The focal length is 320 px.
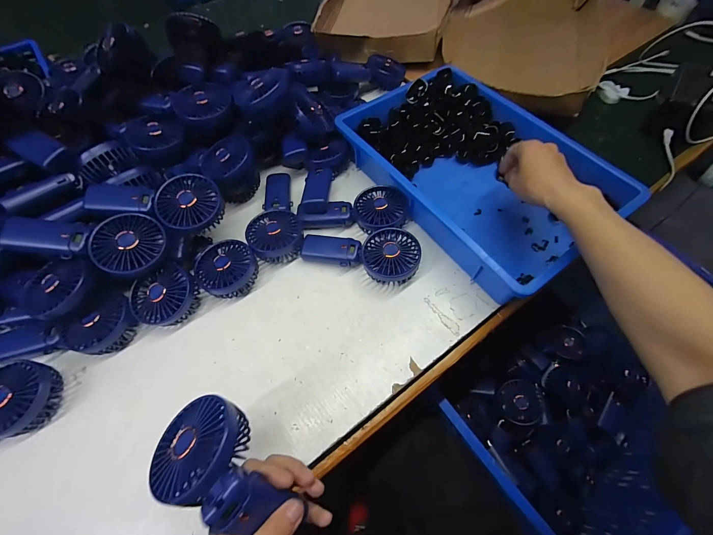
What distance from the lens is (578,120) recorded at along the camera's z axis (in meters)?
0.737

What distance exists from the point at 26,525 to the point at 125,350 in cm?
20.2

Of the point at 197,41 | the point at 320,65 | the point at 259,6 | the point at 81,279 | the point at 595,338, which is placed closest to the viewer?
the point at 81,279

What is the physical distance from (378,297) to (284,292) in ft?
0.477

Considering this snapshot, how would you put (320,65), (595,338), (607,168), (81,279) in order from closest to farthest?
(81,279), (607,168), (320,65), (595,338)

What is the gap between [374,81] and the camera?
72.9 cm

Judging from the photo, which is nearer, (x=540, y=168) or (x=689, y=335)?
(x=689, y=335)

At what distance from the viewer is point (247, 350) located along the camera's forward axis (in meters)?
0.448

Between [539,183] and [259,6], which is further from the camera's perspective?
[259,6]

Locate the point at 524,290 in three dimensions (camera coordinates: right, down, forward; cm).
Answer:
(20.7, 2.9, 39.1)

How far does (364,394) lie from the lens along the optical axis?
412 millimetres

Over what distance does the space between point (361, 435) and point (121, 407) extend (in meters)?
0.318

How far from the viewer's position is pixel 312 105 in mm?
543

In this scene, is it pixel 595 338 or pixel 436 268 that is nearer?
pixel 436 268

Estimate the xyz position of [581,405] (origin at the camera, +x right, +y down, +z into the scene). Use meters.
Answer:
(0.535, 0.328, 0.754)

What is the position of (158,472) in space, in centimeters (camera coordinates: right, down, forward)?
(-17.2, 17.8, 27.6)

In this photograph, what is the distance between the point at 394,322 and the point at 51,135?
0.584 meters

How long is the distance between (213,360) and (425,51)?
77.2 centimetres

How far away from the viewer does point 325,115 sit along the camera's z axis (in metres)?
0.569

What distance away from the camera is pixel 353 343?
0.446 metres

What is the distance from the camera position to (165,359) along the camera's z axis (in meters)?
0.443

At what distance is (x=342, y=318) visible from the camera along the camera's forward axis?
18.35 inches

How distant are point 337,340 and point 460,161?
1.364ft
